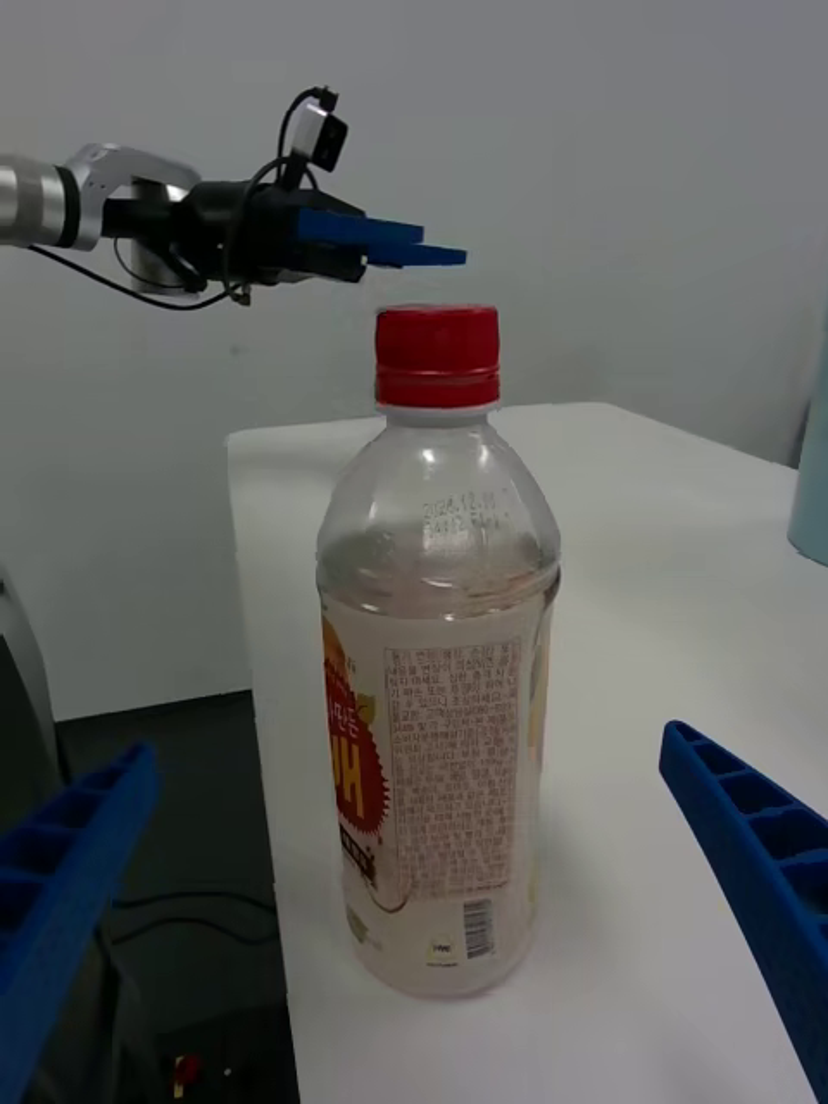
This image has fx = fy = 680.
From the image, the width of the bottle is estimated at 63 mm.
